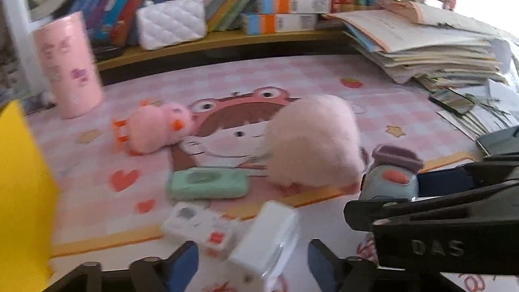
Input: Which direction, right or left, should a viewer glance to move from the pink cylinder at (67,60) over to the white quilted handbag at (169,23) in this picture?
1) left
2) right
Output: 2
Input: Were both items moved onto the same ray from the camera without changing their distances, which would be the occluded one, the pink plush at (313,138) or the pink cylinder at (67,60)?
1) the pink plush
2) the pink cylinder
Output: 2
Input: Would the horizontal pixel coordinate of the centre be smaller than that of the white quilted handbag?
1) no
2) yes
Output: 1
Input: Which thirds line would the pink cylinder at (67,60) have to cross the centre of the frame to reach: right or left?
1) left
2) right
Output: 2
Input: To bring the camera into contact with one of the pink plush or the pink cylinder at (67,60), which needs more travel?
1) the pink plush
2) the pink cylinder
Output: 2
